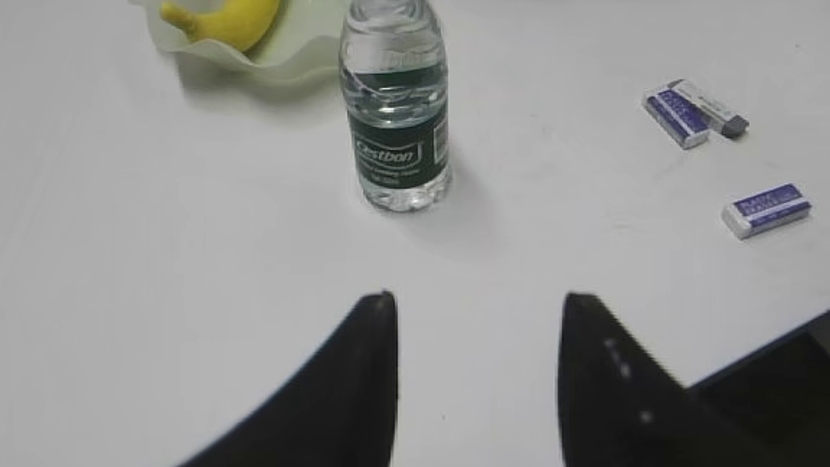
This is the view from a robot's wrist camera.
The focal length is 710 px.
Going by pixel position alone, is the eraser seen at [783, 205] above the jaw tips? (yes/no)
Yes.
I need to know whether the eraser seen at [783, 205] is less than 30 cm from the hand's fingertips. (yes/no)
no
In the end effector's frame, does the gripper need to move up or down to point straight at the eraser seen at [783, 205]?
Down.
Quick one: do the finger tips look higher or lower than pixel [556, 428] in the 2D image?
Higher.
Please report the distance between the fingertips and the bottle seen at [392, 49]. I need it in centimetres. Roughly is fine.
Approximately 25 cm.
